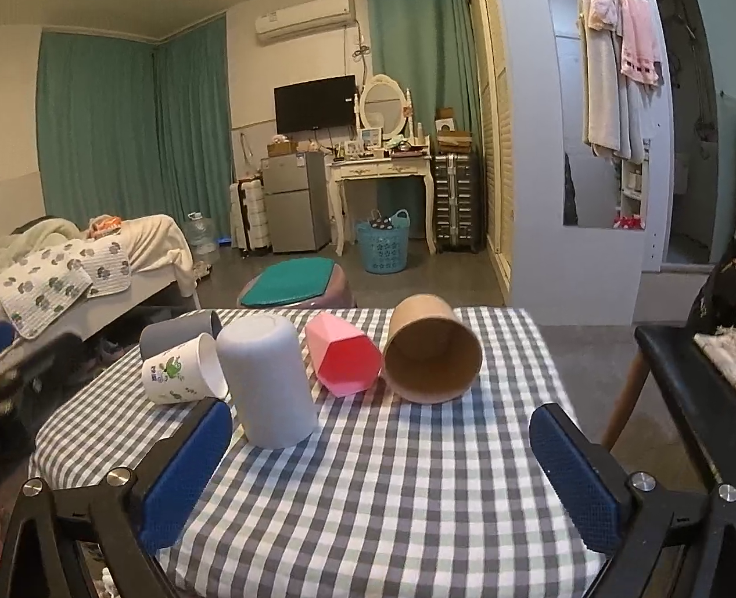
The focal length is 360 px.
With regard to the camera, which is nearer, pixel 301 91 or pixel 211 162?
pixel 301 91

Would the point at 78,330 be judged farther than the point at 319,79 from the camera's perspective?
No

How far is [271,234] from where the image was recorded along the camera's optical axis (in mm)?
2855

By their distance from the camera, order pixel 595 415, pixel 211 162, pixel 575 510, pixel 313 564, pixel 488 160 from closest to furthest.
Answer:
pixel 575 510 < pixel 313 564 < pixel 595 415 < pixel 488 160 < pixel 211 162

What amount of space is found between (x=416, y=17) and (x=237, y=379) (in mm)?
3020

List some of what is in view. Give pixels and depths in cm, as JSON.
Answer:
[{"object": "white printed cup", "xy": [183, 370], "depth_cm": 31.4}, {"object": "pink faceted cup", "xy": [343, 359], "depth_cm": 33.0}, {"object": "dark grey cup", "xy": [174, 330], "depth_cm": 37.4}, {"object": "brown paper cup", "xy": [433, 353], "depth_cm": 38.1}, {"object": "pale grey cup", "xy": [270, 379], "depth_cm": 25.8}, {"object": "checked tablecloth", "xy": [395, 483], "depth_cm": 23.4}]

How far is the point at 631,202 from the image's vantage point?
1.126 metres

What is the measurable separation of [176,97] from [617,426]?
420.9 centimetres

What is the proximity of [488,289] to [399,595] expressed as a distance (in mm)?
1833

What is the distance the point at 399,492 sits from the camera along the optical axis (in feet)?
0.740

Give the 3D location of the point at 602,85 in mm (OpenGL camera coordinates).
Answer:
(833, 776, -914)

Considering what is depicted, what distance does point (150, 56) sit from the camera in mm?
2653

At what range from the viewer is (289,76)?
2627 mm

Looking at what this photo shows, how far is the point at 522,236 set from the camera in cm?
128.2

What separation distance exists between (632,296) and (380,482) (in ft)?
5.018

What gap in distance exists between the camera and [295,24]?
7.566 feet

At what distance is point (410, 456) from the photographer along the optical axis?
0.258 meters

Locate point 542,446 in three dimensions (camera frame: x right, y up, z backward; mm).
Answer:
(52, -44, -92)
